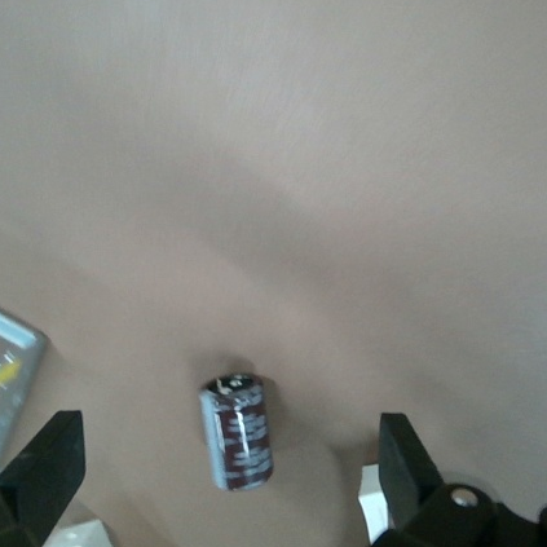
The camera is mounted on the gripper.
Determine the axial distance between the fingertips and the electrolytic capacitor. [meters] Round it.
0.07m
